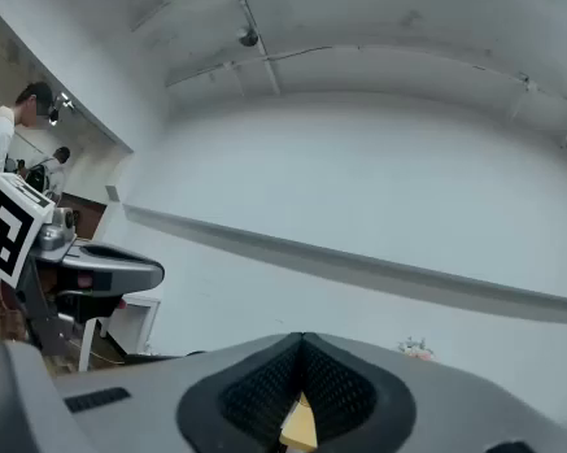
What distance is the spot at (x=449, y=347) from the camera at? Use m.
0.760
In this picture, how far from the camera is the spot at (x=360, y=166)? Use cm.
127.0
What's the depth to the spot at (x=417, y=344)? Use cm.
79.6
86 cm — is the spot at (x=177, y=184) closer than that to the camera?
no
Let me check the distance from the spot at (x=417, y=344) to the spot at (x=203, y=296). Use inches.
58.7
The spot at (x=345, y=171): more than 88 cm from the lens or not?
yes
